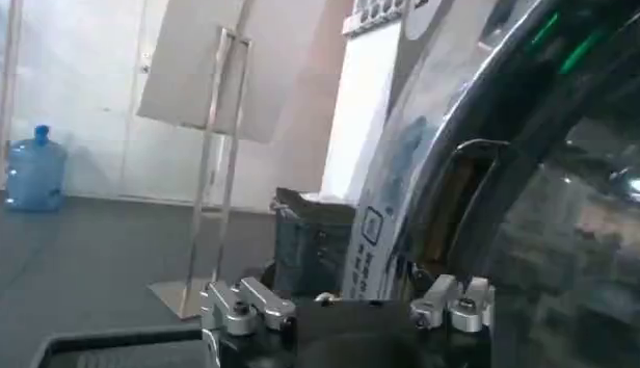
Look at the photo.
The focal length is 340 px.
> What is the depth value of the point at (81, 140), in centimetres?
262.5 centimetres
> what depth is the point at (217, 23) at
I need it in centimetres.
119.1 centimetres
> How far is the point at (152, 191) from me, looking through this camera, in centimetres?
289.1 centimetres
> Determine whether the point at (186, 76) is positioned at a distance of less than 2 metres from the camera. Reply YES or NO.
YES
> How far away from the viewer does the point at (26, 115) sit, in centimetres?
245.0 centimetres
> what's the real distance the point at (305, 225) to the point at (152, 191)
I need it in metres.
1.975 metres
